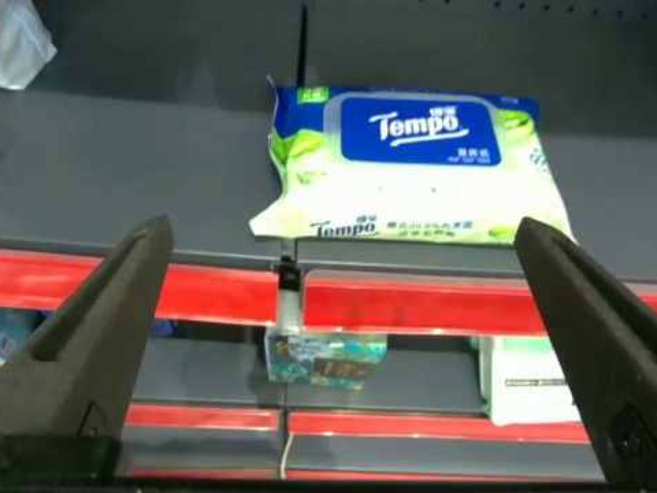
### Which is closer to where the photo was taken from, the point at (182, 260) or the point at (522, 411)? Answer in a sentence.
Of the two, the point at (182, 260) and the point at (522, 411), the one nearest the camera is the point at (182, 260).

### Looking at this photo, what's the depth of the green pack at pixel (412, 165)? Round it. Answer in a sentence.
Measured from the camera, the green pack at pixel (412, 165) is 0.28 metres away.

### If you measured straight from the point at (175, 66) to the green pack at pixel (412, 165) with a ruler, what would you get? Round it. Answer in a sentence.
distance from the point at (175, 66) to the green pack at pixel (412, 165) is roughly 0.23 metres

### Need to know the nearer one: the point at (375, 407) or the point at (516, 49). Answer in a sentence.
Out of the point at (375, 407) and the point at (516, 49), closest to the camera is the point at (516, 49).

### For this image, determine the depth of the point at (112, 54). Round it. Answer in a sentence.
Relative to the camera, the point at (112, 54) sits at a depth of 0.38 metres.

